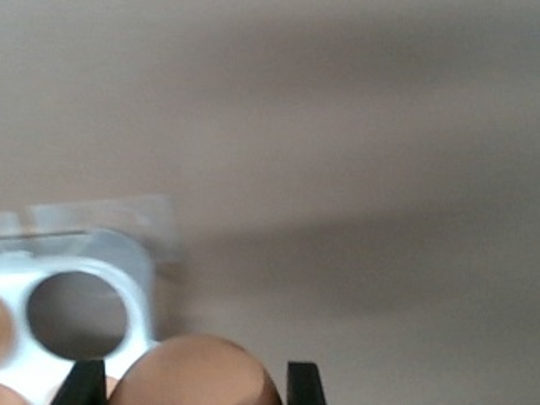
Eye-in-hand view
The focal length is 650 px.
**Question:** Tell me the distance between the camera and the surface at (385, 14). Roughly is fine. Tell me briefly.
**Answer:** About 0.24 metres from the camera.

**Question:** Guess how far the surface at (35, 39) is from the lens. Roughly is fine. Tell me briefly.
**Answer:** Its depth is about 0.23 metres.

**Question:** Tell me the distance between the camera and the surface at (215, 190). Roughly is fine. Tell me briefly.
**Answer:** The depth is 0.26 metres.

**Question:** Which is farther away in this picture, the surface at (539, 264) or the surface at (260, 45)? Tell me briefly.
**Answer:** The farther one is the surface at (539, 264).

**Question:** In the actual world, the surface at (35, 39) is how far from the surface at (385, 14)? Roughly is fine. Tell me briefly.
**Answer:** roughly 0.13 metres

